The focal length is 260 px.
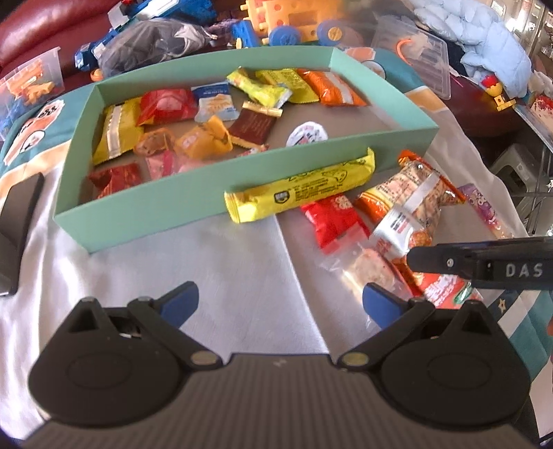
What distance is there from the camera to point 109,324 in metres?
0.065

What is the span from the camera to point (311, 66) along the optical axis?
36.7 cm

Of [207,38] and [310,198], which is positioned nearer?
[310,198]

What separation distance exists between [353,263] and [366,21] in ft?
3.348

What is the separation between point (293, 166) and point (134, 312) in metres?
0.160

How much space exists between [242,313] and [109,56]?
0.616m

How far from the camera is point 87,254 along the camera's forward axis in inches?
7.10

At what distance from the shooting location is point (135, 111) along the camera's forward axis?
0.266 m

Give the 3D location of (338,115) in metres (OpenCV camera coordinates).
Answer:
(0.079, -0.141, 0.315)

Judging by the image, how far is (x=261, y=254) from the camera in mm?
200

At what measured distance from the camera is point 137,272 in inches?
7.09

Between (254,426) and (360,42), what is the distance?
2.979 ft

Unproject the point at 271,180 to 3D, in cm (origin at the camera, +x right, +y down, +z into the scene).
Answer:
(-0.6, -3.3, 20.4)

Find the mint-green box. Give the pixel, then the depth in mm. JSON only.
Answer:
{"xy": [145, 211], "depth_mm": 174}

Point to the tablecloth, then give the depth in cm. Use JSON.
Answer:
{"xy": [221, 283], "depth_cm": 18.4}

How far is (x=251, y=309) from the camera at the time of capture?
0.575ft

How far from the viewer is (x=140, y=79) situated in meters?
0.278

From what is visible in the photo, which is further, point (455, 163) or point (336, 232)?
point (455, 163)

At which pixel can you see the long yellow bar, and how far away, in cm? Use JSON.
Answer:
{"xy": [300, 188], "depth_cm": 19.8}

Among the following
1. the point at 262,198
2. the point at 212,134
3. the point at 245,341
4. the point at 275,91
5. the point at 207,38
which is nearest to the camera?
the point at 245,341
